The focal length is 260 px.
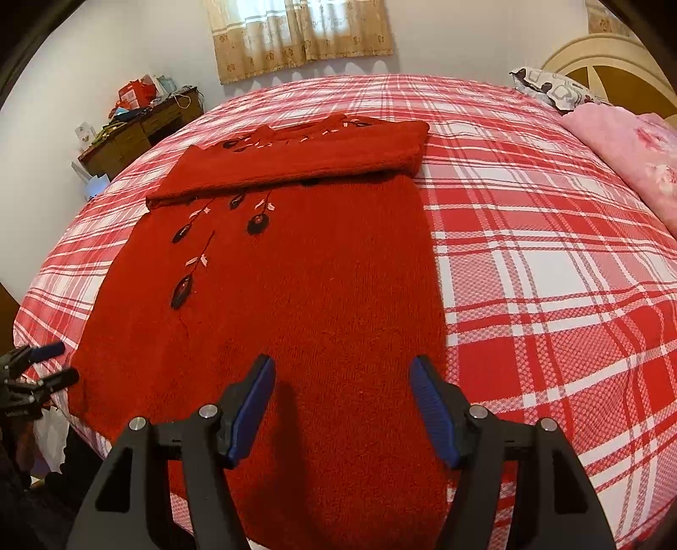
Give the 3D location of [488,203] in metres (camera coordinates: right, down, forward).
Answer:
(0.131, -0.079, 0.193)

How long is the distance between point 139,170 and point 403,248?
2.414 feet

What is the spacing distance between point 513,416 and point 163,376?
20.0cm

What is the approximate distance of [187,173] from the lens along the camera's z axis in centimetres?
31.0

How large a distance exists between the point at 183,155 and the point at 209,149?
0.052 meters

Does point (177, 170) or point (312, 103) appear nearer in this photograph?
point (177, 170)

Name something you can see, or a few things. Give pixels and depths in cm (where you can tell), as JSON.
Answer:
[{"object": "folded sleeve band", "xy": [295, 165]}, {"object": "plaid-covered bed", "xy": [550, 275], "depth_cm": 13.0}, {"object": "red sweater", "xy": [295, 296], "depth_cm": 15.7}]

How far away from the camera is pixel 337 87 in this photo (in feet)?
2.277

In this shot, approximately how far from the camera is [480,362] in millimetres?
110

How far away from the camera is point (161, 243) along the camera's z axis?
0.229m

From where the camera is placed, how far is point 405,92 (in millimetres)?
537

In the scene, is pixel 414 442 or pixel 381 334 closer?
pixel 414 442

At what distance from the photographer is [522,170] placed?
234mm

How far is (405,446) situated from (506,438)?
0.147ft

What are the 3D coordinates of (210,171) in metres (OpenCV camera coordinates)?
(-0.178, -0.166, 0.298)

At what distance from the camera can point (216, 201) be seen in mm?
257

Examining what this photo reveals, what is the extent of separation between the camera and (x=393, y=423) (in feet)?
0.330
